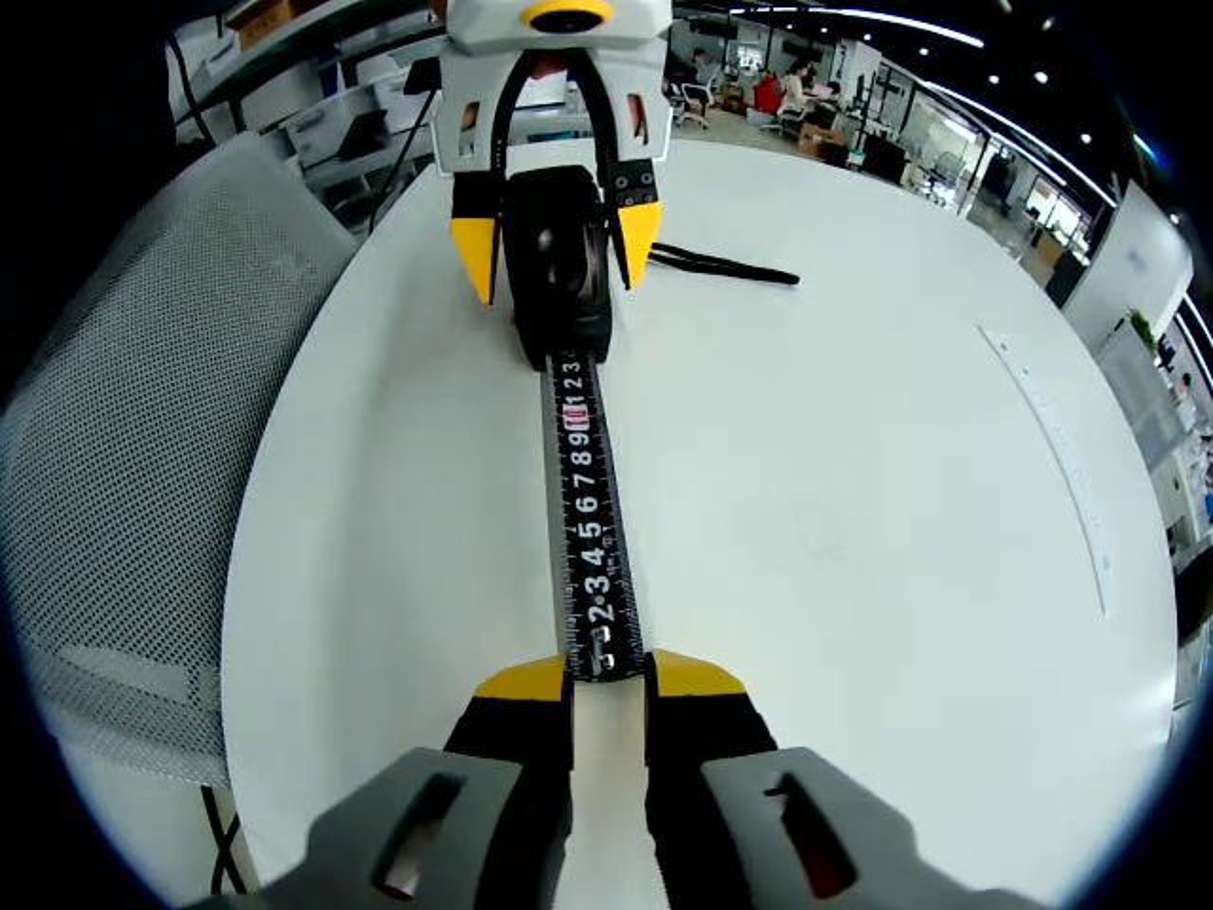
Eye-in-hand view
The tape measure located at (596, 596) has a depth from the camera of 12.5 cm.
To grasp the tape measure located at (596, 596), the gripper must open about 2.5 cm.
